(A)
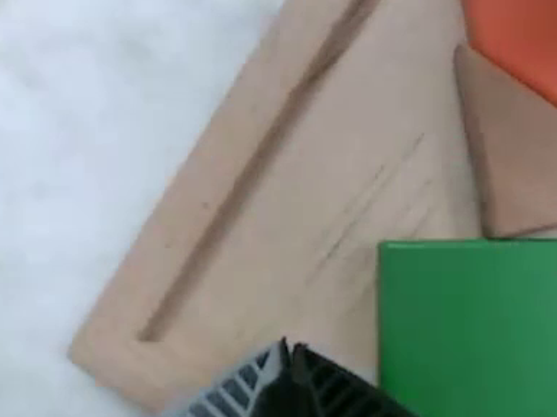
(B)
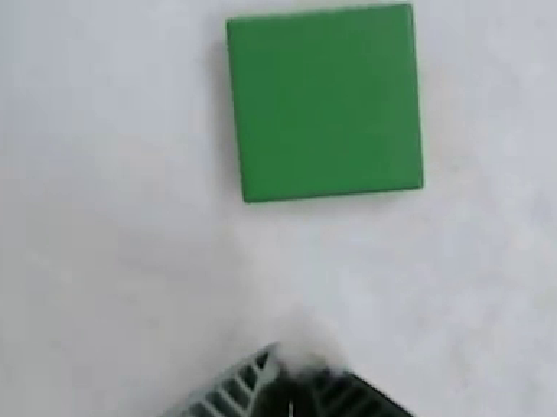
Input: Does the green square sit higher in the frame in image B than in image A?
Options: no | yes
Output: yes
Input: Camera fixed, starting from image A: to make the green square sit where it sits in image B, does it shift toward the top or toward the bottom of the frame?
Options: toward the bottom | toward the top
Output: toward the top
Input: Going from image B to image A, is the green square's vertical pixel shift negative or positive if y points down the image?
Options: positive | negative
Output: positive
